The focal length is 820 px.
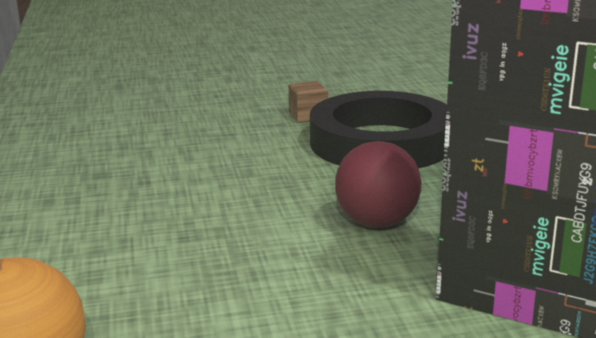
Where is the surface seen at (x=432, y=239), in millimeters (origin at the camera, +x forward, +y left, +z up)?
(498, -81, -43)

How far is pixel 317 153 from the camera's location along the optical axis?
62.1 centimetres

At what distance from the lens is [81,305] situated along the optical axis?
0.37 metres

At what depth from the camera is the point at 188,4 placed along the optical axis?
1.11 m

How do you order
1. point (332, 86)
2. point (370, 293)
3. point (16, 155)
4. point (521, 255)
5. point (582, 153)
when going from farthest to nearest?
point (332, 86) > point (16, 155) > point (370, 293) > point (521, 255) > point (582, 153)

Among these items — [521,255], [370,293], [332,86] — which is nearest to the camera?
[521,255]

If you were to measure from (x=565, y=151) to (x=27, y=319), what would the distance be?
0.25m

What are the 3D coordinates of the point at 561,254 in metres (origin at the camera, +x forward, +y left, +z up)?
(0.392, -0.126, -0.041)

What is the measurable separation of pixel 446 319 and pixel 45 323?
0.20 metres

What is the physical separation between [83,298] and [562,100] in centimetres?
26.7

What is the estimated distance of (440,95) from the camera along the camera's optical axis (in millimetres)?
744

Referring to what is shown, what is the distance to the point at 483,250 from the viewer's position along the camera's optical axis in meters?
0.41

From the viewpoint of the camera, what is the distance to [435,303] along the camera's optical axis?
1.427 ft

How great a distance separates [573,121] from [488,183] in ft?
0.17

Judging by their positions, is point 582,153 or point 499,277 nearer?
point 582,153

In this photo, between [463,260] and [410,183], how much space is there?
3.16 inches

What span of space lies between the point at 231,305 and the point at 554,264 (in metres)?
0.17

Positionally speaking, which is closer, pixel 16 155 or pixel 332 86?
pixel 16 155

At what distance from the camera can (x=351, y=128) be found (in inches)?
23.83

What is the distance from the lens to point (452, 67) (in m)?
0.39

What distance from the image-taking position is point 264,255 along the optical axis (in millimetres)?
485

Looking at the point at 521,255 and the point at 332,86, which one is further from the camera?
the point at 332,86

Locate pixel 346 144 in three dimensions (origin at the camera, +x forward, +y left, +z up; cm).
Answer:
(59.2, -3.5, 1.8)
